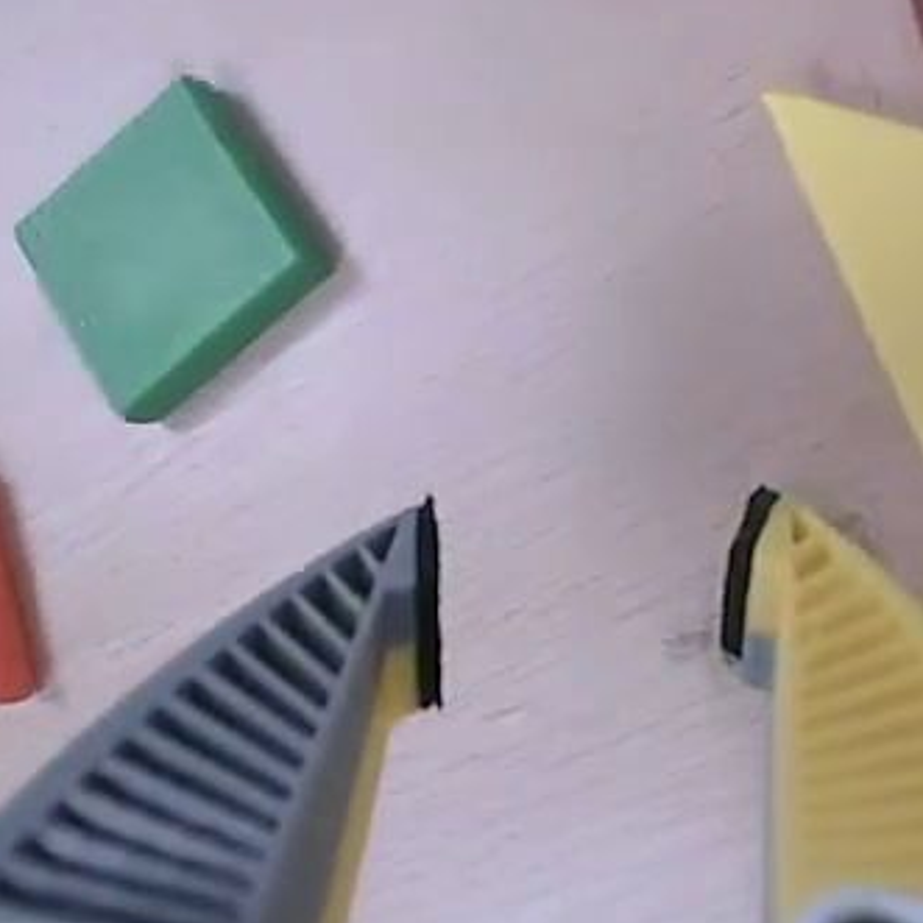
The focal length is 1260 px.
- Does dragging the green square leftward take it away from the middle of the image?
- yes
- For someone standing behind the camera and looking the same way, is the green square to their right or left?
- left
